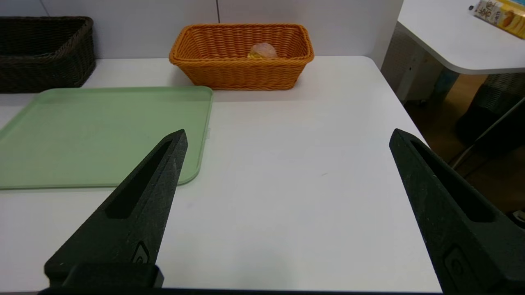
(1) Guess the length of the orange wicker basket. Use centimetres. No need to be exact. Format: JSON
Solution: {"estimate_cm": 29}
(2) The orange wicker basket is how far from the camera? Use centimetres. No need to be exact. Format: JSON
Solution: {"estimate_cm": 67}
